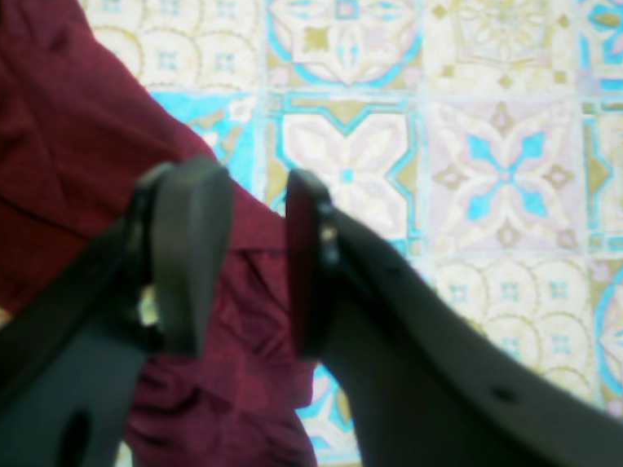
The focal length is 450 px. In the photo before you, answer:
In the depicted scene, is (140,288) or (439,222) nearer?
(140,288)

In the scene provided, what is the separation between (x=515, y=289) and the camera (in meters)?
0.255

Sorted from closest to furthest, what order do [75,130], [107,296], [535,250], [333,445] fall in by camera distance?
[107,296] < [75,130] < [333,445] < [535,250]

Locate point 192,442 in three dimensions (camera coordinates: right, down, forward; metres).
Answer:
(-0.054, 0.095, 0.197)

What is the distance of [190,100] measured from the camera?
21.3 centimetres

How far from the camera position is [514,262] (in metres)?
0.256

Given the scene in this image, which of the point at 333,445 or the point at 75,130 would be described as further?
the point at 333,445

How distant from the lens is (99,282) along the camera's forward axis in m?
0.074

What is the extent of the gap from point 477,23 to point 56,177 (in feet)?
0.777

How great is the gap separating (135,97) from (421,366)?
0.615 ft

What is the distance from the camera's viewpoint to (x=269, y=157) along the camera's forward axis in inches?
8.75

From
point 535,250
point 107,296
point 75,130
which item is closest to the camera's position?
point 107,296

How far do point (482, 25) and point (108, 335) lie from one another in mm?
265

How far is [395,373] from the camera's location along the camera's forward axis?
2.77 inches

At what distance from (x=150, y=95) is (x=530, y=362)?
236 mm

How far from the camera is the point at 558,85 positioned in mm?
274

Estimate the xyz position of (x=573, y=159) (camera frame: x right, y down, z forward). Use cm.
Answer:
(14.2, -4.1, 27.2)

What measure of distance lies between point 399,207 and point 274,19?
117 millimetres

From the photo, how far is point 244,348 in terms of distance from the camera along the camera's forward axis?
0.686 ft

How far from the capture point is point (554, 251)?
0.864 feet

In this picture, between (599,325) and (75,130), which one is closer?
(75,130)

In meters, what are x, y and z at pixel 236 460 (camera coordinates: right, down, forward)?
(-0.035, 0.105, 0.204)

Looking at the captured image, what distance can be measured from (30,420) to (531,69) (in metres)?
0.291
